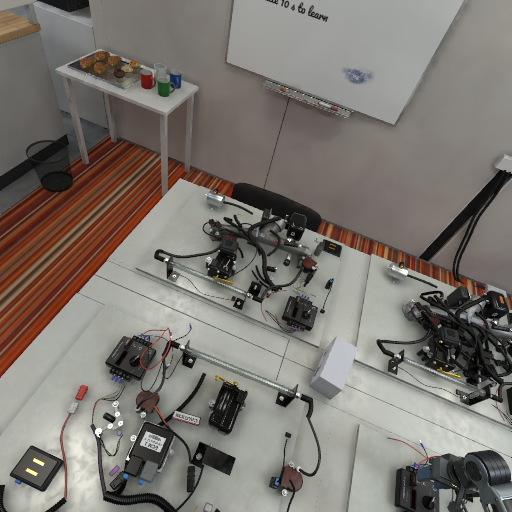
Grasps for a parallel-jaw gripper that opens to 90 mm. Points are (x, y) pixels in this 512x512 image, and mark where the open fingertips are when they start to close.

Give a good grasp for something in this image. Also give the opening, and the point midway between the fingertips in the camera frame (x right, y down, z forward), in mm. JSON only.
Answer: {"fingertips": [[73, 391], [90, 394]], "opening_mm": 49, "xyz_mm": [-530, 417, 1014]}

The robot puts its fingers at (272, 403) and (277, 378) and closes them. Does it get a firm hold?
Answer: No

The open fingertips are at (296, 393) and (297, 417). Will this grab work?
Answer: No

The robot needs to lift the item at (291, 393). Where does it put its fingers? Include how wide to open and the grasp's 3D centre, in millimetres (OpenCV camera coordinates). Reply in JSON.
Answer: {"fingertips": [[289, 407], [294, 381]], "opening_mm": 84, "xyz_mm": [115, 442, 1065]}

